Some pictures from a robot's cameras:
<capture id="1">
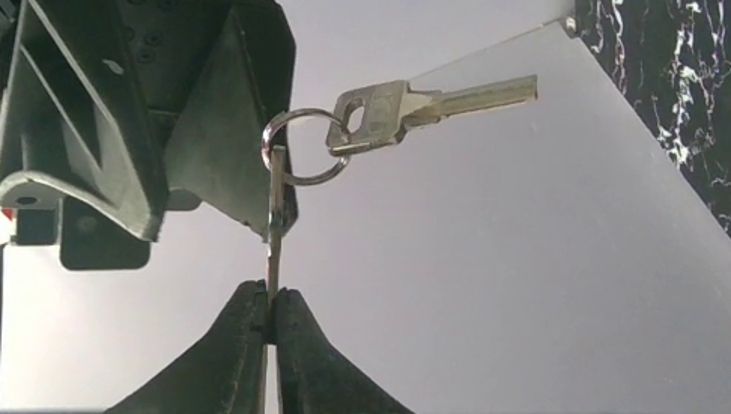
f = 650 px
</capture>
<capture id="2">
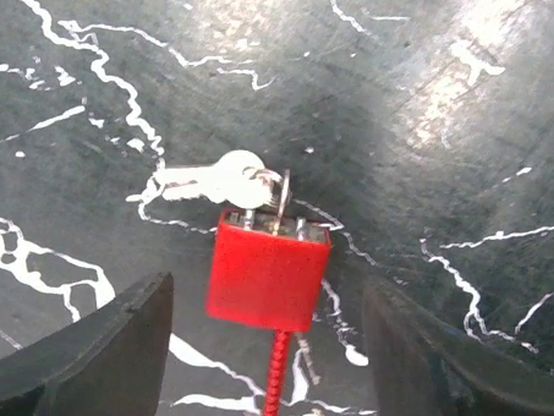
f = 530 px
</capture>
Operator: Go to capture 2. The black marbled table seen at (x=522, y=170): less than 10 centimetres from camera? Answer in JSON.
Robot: {"result": false}
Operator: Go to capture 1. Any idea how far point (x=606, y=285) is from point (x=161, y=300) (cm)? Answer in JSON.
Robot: {"result_cm": 60.2}
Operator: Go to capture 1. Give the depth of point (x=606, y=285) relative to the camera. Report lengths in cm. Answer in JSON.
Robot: {"result_cm": 77.4}
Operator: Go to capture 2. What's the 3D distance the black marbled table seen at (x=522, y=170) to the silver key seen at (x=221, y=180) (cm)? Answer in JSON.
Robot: {"result_cm": 9.3}
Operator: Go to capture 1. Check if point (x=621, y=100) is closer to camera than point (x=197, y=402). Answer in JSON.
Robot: {"result": false}
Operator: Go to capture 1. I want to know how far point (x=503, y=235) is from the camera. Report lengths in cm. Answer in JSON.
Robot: {"result_cm": 83.8}
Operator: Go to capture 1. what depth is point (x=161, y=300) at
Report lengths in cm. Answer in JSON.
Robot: {"result_cm": 94.4}
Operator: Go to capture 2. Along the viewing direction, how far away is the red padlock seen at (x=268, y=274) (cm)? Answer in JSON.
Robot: {"result_cm": 15.2}
